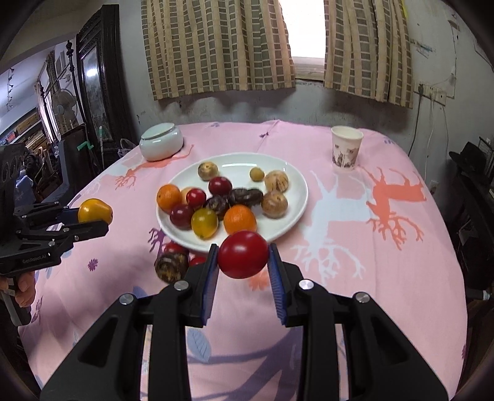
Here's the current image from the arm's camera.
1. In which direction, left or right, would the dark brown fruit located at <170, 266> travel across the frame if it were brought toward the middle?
right
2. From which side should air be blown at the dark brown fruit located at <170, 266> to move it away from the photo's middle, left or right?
right
